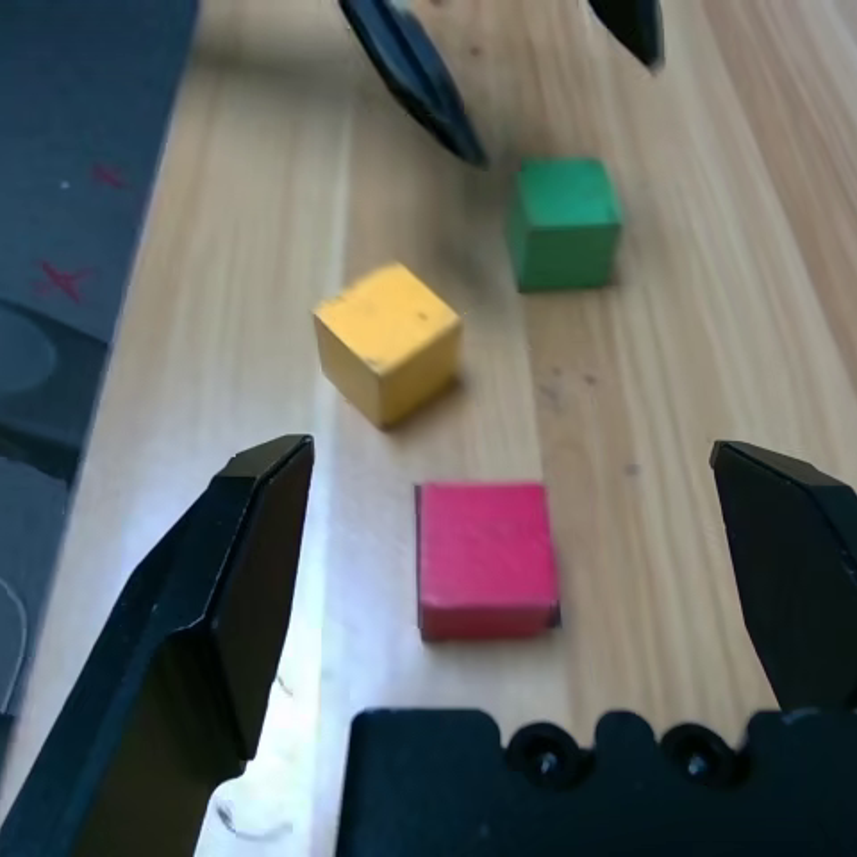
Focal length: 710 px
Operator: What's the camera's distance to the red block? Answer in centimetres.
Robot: 21.0
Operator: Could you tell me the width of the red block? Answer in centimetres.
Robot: 4.1
